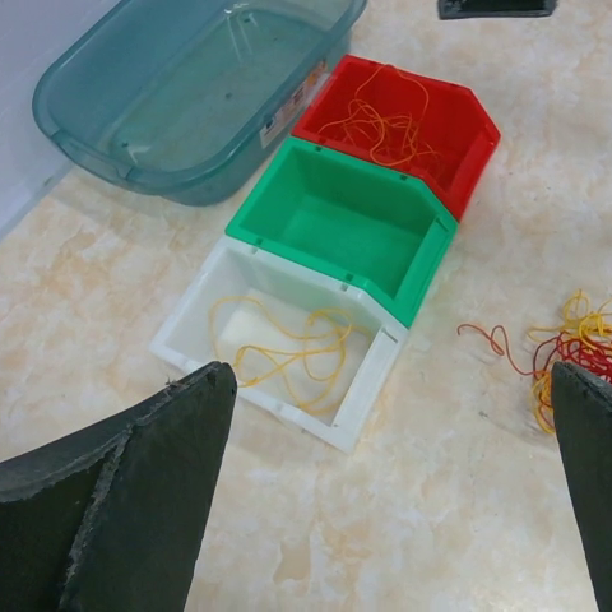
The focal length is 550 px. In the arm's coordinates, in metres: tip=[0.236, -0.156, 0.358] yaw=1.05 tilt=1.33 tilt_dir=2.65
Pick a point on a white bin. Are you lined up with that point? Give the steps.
White bin: pixel (244, 270)
Where the gripper would land if it went straight down: (438, 512)
Error right in the image ~ -0.170 m
Error up in the image ~ 0.206 m
Image right, in the arm's axes = (cos(yaw), sin(yaw)) = (cos(1.05), sin(1.05)) = (0.498, 0.867)
Image up, in the arm's axes = (-sin(yaw), cos(yaw)) = (-0.867, 0.498)
Move = error right * image right + error up * image up = -0.170 * (0.498, 0.867) + 0.206 * (-0.867, 0.498) = (-0.263, -0.045) m
Target = tip + move = (0.236, -0.156) + (-0.263, -0.045) = (-0.027, -0.201) m
Length of the move = sqrt((-0.263)**2 + (-0.045)**2) = 0.267 m
Lined up (within 0.02 m)? 0.267 >= 0.02, so no
